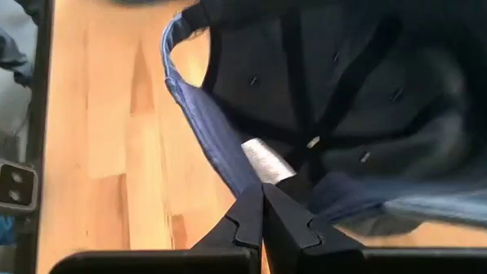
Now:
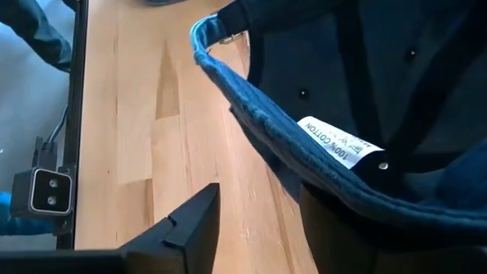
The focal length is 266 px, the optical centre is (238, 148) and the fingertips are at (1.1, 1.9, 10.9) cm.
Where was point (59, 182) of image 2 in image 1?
[23, 177]
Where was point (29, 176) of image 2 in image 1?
out of view
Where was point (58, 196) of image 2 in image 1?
[22, 191]
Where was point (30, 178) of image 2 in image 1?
out of view
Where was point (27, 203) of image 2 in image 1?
out of view
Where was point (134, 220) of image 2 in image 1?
[106, 216]
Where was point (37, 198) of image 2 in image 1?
[0, 192]
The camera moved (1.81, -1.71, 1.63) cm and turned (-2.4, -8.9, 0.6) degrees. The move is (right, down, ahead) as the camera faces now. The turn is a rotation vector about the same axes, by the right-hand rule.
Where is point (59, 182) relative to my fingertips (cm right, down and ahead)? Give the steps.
Same point in image 1: (23, 177)
Lens distortion: small
With the camera's turn undone = (23, 177) rotated by (2.4, 8.9, -0.6) degrees = (85, 165)
Disparity in x = 85 - 59 = 26 px
Pixels from centre = 85 - 238 = -153 px
Depth = (focal length * move right - pixels from centre * move ahead) / disparity = (266 * 1.81 - (-153) * 1.63) / 26 = (481.46 - (-249.39)) / 26 = 730.85 / 26 = 28.1 cm
Right of the camera ~ -19.1 cm
Down from the camera ~ 3.6 cm
From the fingertips = (right, down, depth) - fingertips = (-19.1, 3.6, 28.1) - (1.1, 1.9, 10.9) = (-20.2, 1.7, 17.2) cm
Between the fingers? no
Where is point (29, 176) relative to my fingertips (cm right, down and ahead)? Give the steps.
Same point in image 1: out of view, so can't triangulate
Estimated depth ~ 26.1 cm
Right of the camera ~ -20.7 cm
Down from the camera ~ 2.7 cm
From the fingertips = (right, down, depth) - fingertips = (-20.7, 2.7, 26.1) - (1.1, 1.9, 10.9) = (-21.8, 0.8, 15.2) cm
Between the fingers? no
